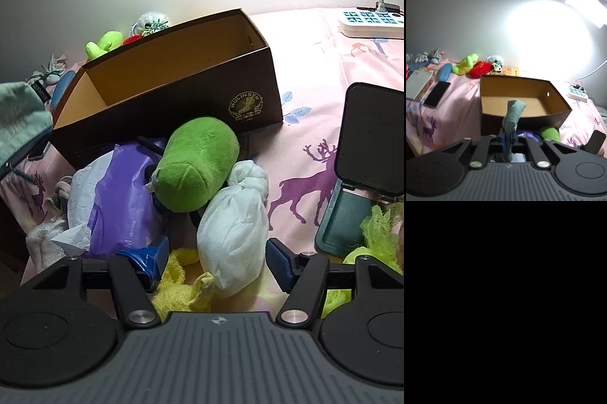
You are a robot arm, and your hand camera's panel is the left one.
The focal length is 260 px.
[request] How much is the width of the green plush @ [196, 167], in m? Reply in plain English.
[reply] Edge to edge, the green plush @ [196, 167] spans 0.067 m.
